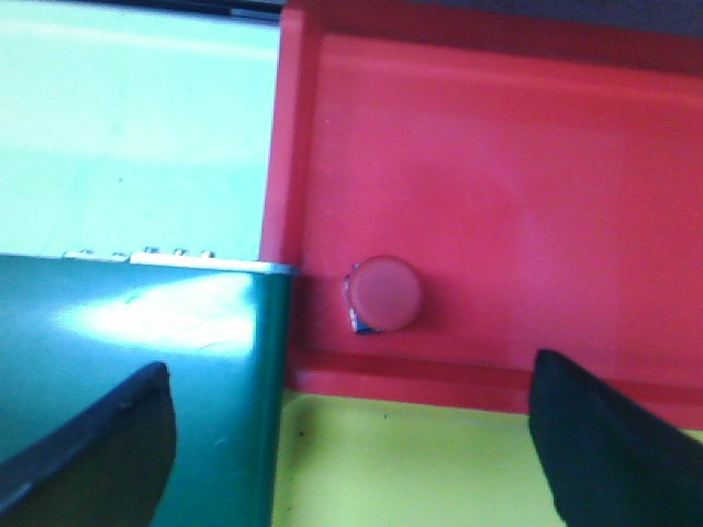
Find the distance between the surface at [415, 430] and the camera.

It's roughly 331 mm from the lens.

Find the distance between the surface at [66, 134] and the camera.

It's roughly 339 mm from the lens.

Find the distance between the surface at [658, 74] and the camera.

It's roughly 364 mm from the lens.

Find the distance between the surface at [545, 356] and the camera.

It's roughly 113 mm from the lens.

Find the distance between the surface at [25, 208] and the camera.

It's roughly 331 mm from the lens.

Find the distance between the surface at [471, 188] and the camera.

It's roughly 356 mm from the lens.

